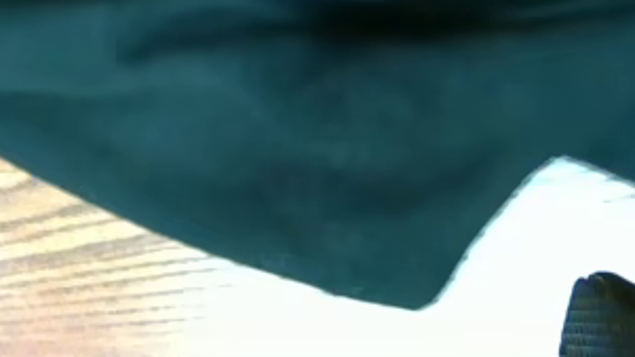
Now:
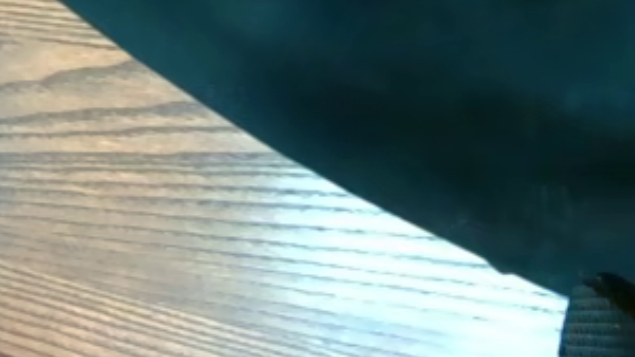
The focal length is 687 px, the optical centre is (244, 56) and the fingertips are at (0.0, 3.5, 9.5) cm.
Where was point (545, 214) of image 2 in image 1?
[336, 242]
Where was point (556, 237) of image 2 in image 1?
[346, 258]
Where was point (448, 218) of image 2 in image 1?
[274, 258]
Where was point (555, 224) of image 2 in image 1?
[344, 248]
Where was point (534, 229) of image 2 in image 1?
[331, 254]
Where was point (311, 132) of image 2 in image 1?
[170, 210]
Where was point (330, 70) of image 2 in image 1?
[174, 162]
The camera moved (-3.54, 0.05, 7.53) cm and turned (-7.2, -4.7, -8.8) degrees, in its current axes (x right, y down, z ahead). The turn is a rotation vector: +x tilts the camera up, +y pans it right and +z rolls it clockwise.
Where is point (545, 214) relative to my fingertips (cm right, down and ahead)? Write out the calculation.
In image 1: (336, 242)
Lens distortion: small
With the camera's turn undone = (336, 242) rotated by (7.2, 4.7, 8.8) degrees = (368, 170)
Parallax in x = 368 − 545 = -177 px
Pixels from centre = 368 − 244 = 124 px
Depth = (focal length × move right − pixels from centre × move ahead) ÷ parallax = (687 × (-3.54) − 124 × 7.53) ÷ (-177) = (-2431.98 − 933.72) ÷ (-177) = -3365.7 ÷ (-177) = 19.0 cm
Right of the camera = (x − centre x) × depth ÷ focal length = (545 − 244) × 19.0 ÷ 687 = 8.3 cm
Down from the camera = (y − centre y) × depth ÷ focal length = (214 − 56) × 19.0 ÷ 687 = 4.4 cm
From the fingertips = (right, down, depth) − fingertips = (8.3, 4.4, 19.0) − (0.0, 3.5, 9.5) = (8.3, 0.9, 9.5) cm
Between the fingers? no
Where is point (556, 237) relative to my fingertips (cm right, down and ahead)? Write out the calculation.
In image 1: (346, 258)
Lens distortion: small
With the camera's turn undone = (346, 258) rotated by (7.2, 4.7, 8.8) degrees = (375, 187)
Parallax in x = 375 − 556 = -181 px
Pixels from centre = 375 − 244 = 131 px
Depth = (focal length × move right − pixels from centre × move ahead) ÷ parallax = (687 × (-3.54) − 131 × 7.53) ÷ (-181) = (-2431.98 − 986.43) ÷ (-181) = -3418.41 ÷ (-181) = 18.9 cm
Right of the camera = (x − centre x) × depth ÷ focal length = (556 − 244) × 18.9 ÷ 687 = 8.6 cm
Down from the camera = (y − centre y) × depth ÷ focal length = (237 − 56) × 18.9 ÷ 687 = 5.0 cm
From the fingertips = (right, down, depth) − fingertips = (8.6, 5.0, 18.9) − (0.0, 3.5, 9.5) = (8.6, 1.5, 9.4) cm
Between the fingers? no
